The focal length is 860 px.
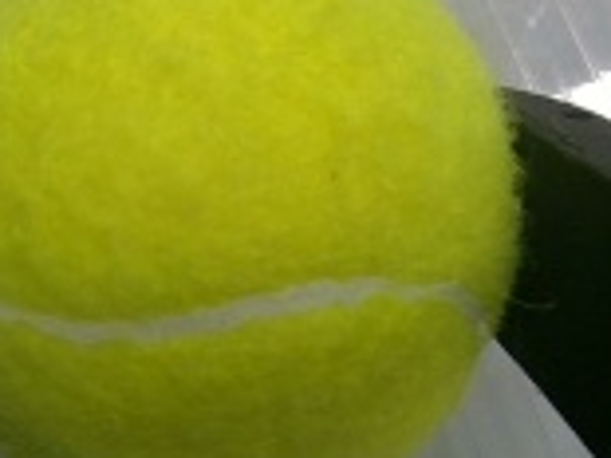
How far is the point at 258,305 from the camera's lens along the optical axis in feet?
0.254

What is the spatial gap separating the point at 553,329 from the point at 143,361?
1.87 inches

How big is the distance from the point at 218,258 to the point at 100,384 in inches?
0.65

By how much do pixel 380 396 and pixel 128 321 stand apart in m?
0.025

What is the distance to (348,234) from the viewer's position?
0.080 metres

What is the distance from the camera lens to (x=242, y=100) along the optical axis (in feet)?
0.257

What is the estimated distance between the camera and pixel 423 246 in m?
0.084

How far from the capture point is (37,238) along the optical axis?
0.077 m

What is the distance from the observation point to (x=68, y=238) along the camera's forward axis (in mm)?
76

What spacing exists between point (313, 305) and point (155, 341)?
15 millimetres

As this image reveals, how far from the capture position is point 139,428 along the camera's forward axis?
7.9 centimetres

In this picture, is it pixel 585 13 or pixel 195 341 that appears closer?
pixel 195 341

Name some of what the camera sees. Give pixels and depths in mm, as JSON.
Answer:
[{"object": "yellow tennis ball", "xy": [203, 211], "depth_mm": 76}]

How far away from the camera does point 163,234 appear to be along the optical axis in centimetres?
7.6

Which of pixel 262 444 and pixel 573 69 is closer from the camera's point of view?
pixel 262 444

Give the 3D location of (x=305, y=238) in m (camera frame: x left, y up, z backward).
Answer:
(0.000, -0.001, -0.078)

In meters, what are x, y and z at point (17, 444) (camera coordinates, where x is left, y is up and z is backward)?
(0.029, -0.022, -0.083)
